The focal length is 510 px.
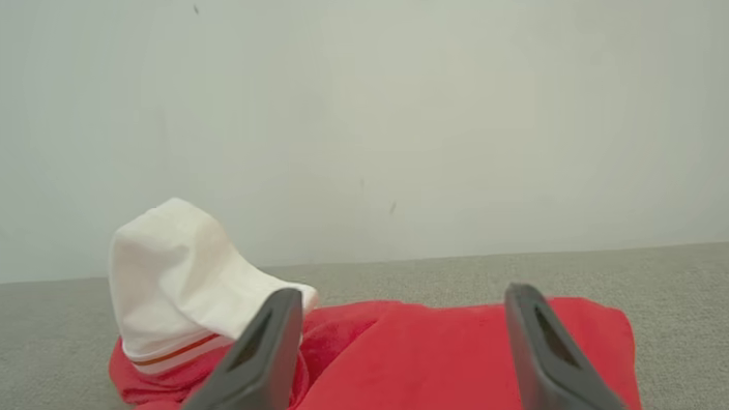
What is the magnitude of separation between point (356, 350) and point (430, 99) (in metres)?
0.398

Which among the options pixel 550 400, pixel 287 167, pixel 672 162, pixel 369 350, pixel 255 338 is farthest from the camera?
pixel 287 167

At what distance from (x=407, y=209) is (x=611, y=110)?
0.832 ft

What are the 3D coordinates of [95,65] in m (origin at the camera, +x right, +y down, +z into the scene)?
(-0.316, -0.161, 0.668)

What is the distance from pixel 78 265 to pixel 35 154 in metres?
0.159

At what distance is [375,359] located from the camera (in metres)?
0.234

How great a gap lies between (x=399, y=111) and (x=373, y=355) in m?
0.402

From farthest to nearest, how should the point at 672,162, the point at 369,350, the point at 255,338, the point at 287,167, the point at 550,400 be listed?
the point at 287,167
the point at 672,162
the point at 369,350
the point at 255,338
the point at 550,400

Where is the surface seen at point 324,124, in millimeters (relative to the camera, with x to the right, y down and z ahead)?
(-44, -91, 622)

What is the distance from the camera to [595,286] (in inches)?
14.17

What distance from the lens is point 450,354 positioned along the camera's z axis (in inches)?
8.91

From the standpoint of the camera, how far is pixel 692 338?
11.01 inches

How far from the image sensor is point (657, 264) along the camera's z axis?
382 millimetres

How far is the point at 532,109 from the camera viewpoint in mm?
560

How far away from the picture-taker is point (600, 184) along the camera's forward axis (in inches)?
22.17

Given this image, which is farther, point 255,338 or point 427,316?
point 427,316

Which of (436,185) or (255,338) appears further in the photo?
(436,185)

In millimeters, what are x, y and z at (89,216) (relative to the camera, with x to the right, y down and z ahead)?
(-372, 19, 737)

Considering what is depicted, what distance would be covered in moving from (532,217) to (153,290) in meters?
0.450

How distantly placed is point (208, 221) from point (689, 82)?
50.1 centimetres

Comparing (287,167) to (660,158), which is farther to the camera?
(287,167)

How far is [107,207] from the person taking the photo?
2.382ft

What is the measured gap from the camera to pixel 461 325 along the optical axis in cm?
24.4
